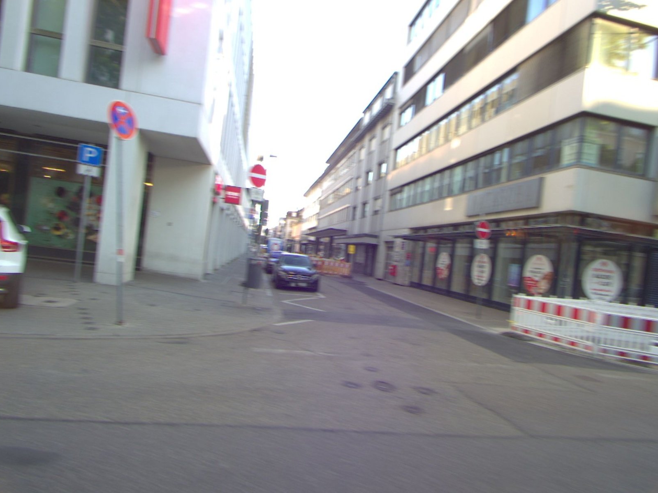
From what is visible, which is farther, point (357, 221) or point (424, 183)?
point (357, 221)

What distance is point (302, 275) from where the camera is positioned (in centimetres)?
1615

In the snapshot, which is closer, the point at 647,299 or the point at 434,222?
the point at 647,299

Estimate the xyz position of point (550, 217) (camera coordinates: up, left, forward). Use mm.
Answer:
(975, -7775, 14153)

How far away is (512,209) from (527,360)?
9.19 metres

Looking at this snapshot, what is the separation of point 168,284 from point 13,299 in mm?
5058

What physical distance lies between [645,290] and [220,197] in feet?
53.3

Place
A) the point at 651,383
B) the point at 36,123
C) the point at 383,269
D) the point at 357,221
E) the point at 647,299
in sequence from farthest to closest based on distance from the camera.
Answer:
the point at 357,221
the point at 383,269
the point at 647,299
the point at 36,123
the point at 651,383

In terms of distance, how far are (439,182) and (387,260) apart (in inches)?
375

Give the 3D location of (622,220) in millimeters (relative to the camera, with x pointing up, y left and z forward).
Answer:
(830, -9627, 13223)

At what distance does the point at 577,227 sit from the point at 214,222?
44.4 ft

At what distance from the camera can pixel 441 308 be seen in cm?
1625

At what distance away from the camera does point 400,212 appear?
2824cm

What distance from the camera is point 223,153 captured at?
16553 mm

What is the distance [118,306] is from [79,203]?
7078mm

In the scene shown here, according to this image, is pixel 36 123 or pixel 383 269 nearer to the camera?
pixel 36 123

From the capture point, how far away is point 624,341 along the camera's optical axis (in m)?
10.8

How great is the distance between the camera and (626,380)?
7031 millimetres

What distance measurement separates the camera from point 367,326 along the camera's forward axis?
9.49 metres

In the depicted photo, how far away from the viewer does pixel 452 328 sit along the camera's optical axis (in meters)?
11.0

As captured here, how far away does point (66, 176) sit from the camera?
16.1m

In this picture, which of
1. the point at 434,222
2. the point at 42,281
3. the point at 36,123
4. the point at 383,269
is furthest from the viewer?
the point at 383,269

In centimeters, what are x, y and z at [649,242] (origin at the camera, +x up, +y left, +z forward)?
(12, -960, 1202)
